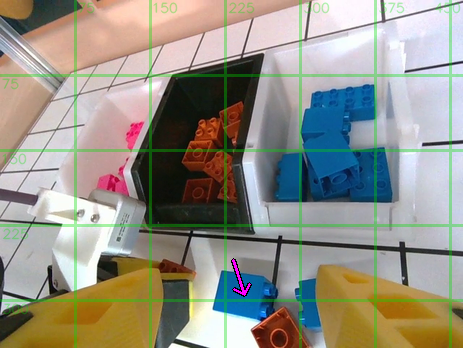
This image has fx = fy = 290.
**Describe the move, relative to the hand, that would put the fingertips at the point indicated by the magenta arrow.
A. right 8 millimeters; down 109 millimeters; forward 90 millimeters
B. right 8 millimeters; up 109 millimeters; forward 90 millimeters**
A

